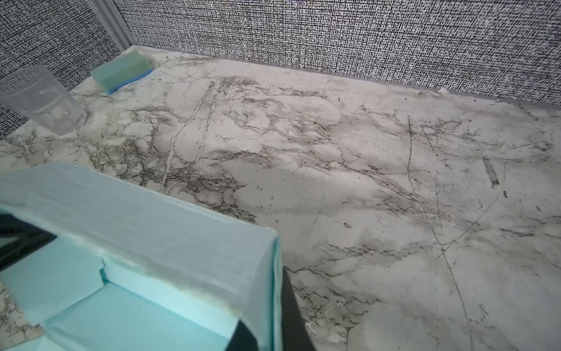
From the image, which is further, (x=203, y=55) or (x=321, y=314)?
(x=203, y=55)

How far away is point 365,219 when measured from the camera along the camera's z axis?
0.24 metres

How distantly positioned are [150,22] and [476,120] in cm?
75.1

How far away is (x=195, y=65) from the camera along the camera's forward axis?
0.47 meters

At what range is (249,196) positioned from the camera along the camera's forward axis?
27.2 cm

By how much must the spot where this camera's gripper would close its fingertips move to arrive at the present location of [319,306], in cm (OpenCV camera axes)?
(4.9, 8.0, 10.4)

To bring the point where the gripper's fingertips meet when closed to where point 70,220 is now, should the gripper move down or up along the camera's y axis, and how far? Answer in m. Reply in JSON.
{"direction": "up", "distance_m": 0.030}

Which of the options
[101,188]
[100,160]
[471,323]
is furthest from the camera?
[100,160]

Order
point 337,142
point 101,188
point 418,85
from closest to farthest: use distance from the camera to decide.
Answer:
point 101,188 → point 337,142 → point 418,85

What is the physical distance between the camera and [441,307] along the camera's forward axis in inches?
7.43

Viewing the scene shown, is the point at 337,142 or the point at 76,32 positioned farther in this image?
the point at 76,32

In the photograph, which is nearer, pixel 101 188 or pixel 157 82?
pixel 101 188

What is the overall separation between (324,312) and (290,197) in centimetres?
12.3

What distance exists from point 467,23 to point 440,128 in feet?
0.53

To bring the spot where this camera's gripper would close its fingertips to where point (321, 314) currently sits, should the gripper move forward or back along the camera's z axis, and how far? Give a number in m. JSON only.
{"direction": "forward", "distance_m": 0.100}

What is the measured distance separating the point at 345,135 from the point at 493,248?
204 millimetres

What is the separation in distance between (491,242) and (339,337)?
0.19 metres

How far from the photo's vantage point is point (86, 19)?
1.691ft

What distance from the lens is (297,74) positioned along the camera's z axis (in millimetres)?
411

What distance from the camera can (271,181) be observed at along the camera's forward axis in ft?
0.92

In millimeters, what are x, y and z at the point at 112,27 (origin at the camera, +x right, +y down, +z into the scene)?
(-454, -377, 558)

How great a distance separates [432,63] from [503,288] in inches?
13.27

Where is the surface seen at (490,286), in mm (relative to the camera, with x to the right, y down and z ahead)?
(216, 110, 194)

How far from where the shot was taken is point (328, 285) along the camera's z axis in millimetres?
207

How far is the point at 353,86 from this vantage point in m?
0.37

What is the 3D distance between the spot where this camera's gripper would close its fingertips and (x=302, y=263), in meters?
0.14

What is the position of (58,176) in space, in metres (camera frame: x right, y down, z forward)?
(-0.117, 0.004, 0.108)
